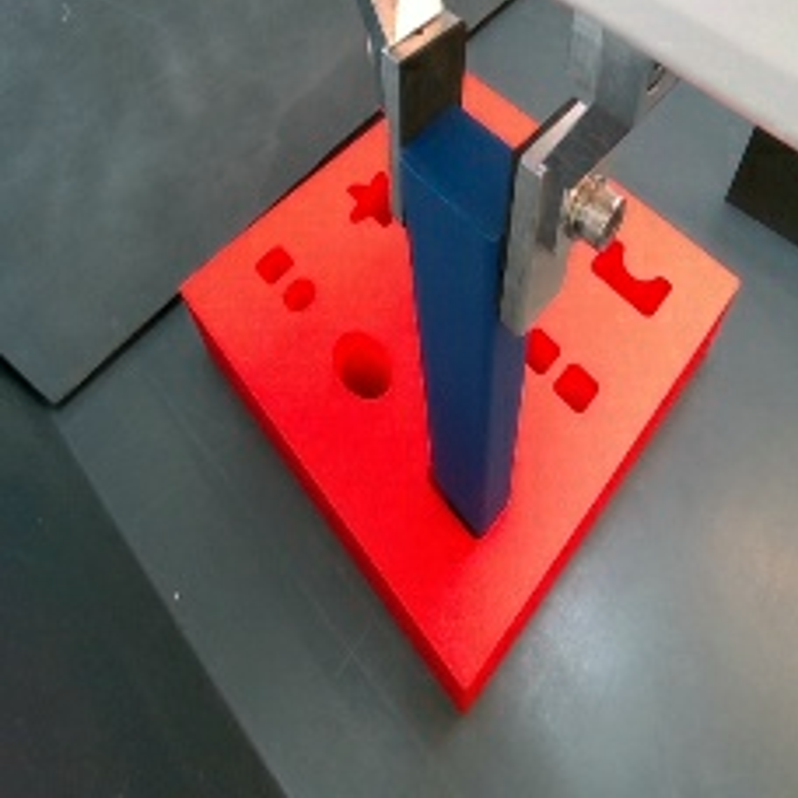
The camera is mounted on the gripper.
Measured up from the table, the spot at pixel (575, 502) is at 5 centimeters.
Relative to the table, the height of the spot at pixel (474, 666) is 5 centimeters.
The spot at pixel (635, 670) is 0 centimeters above the table.
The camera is 29 centimeters above the table.
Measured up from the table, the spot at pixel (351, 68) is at 3 centimeters.
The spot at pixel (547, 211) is 20 centimeters above the table.
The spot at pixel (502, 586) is 5 centimeters above the table.
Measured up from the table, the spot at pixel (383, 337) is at 5 centimeters.
